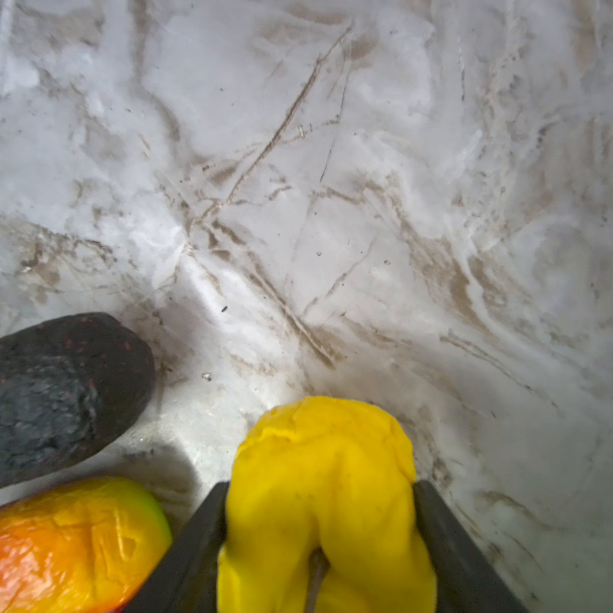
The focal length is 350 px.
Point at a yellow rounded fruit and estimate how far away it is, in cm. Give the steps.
Pixel: (325, 469)
Endpoints: (226, 505), (414, 505)
Apparent span = 414 - 226 = 188 px
Actual span ≈ 4.6 cm
Depth = focal length · actual span / apparent span = 350 · 4.6 / 188 = 8.6 cm
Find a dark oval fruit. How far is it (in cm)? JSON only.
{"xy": [18, 411], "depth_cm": 10.3}
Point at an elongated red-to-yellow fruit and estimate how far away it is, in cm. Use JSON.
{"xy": [62, 552], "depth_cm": 11.1}
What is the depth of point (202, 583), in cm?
7.4
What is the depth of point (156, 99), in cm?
15.3
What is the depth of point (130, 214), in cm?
15.1
